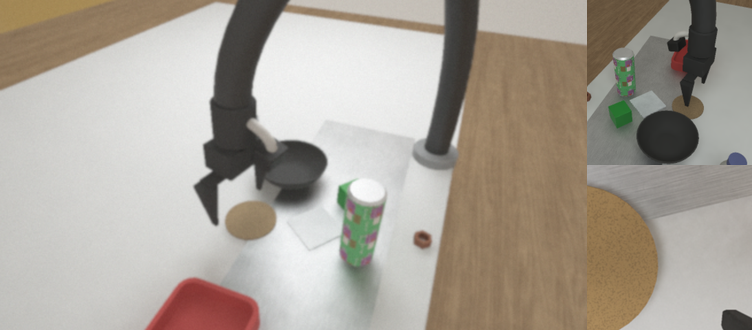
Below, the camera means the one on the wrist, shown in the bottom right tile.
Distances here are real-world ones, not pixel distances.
Measure how far point column 643, row 322 and point column 687, row 190 are from each other. Tell me briefly.
Around 80 mm.
From where this photo was taken, how far away is point column 643, row 322? Tell me briefly.
Estimated at 182 mm.
Camera-to-point column 710, row 184 range? Tell me briefly.
The depth is 166 mm.
Check: point column 720, row 257 nearer than 100 mm to camera? Write 1 for yes and 0 for no.
0
Tell me if point column 687, row 190 is nearer to the camera than 370 mm. Write 1 for yes and 0 for no.
1
How much distance separates the camera from point column 651, row 279? Tell me briefly.
About 169 mm from the camera.
